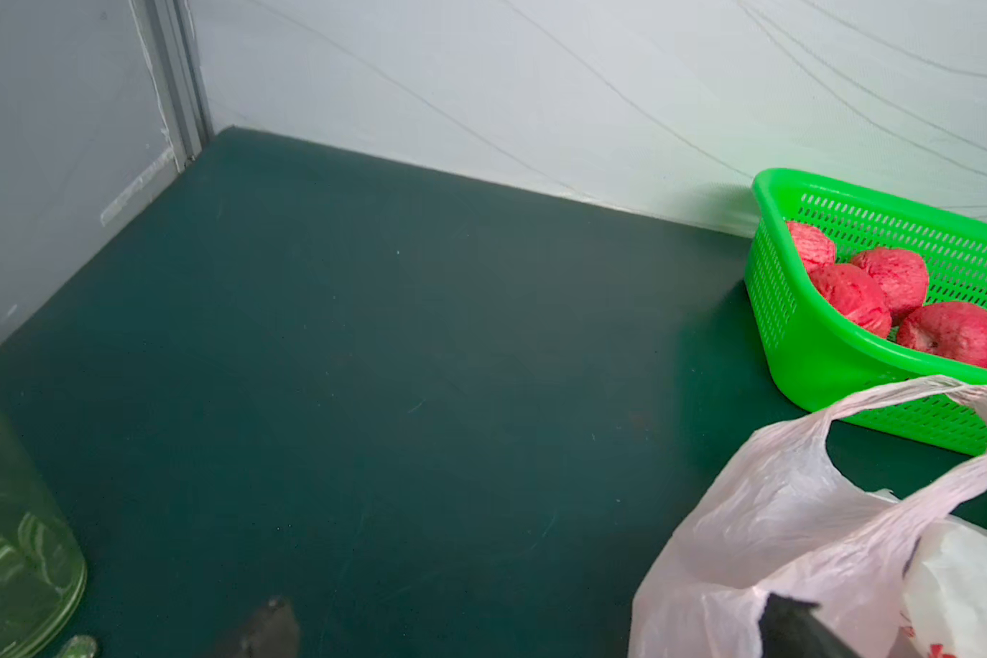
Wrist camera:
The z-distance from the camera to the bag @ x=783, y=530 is 239 mm.
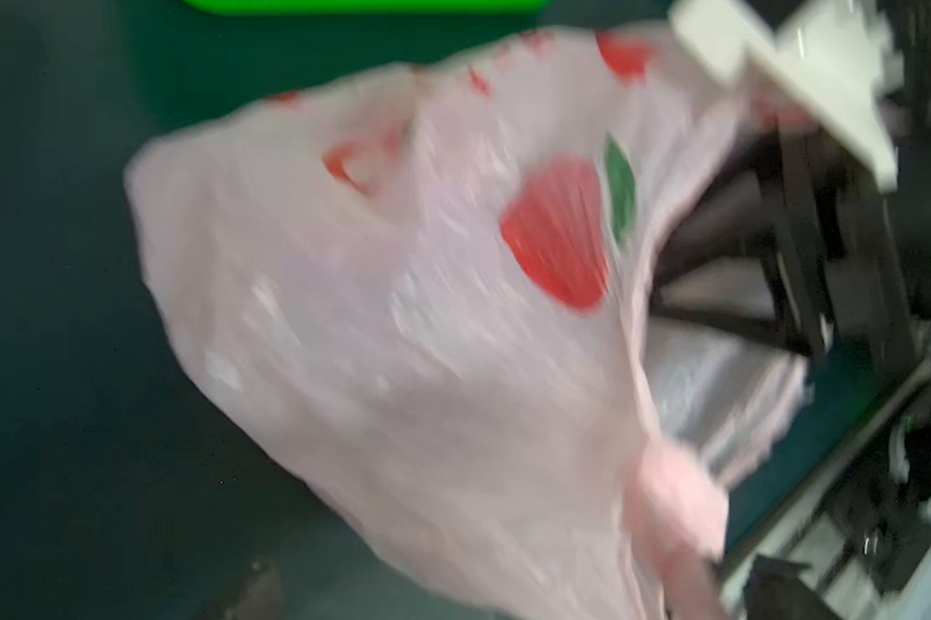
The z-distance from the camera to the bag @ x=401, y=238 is 181 mm.
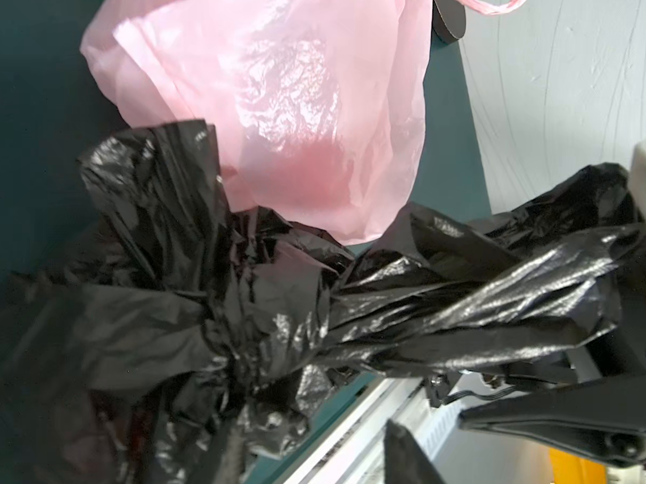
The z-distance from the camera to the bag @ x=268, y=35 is 170 mm.
